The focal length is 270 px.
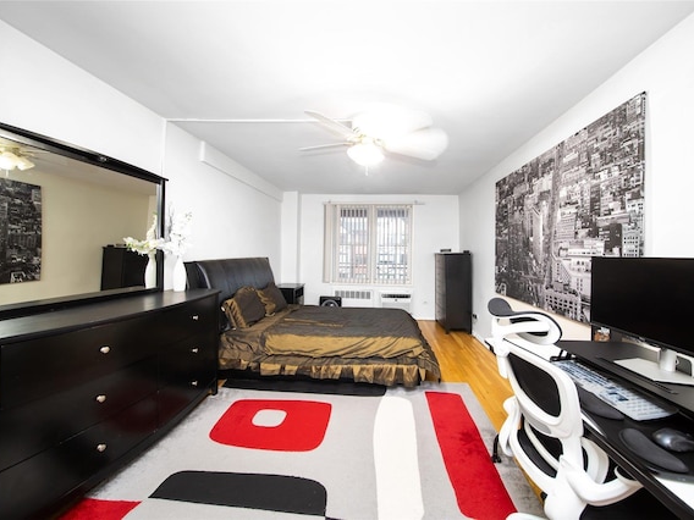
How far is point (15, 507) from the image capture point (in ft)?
3.93

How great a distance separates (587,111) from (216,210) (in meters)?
3.70

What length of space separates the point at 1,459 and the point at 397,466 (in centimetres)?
182

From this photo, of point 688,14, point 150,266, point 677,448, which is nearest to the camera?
point 677,448

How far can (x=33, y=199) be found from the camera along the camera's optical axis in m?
1.61

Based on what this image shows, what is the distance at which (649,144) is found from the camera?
1433mm

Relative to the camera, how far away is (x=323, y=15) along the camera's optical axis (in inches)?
53.1

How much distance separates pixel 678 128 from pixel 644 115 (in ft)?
0.75

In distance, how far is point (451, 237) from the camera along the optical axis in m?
5.21

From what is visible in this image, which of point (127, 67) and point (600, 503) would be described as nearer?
point (600, 503)

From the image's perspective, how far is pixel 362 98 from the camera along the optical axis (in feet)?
6.61

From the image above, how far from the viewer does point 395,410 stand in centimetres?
223

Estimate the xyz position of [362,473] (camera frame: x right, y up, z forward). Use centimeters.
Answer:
(10, -128, 161)

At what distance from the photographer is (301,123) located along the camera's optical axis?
2.49 metres

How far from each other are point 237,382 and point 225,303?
2.63 ft

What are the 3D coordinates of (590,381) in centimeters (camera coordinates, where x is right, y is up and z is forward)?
(112, -56, 116)

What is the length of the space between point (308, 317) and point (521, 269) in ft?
8.10

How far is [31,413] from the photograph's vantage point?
4.07 feet

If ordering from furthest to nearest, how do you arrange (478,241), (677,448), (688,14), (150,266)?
(478,241)
(150,266)
(688,14)
(677,448)

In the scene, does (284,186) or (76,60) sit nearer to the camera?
(76,60)

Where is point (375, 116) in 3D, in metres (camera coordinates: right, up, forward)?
(0.21, 0.98, 1.82)

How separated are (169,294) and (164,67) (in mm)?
1654

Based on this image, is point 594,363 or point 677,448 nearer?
point 677,448
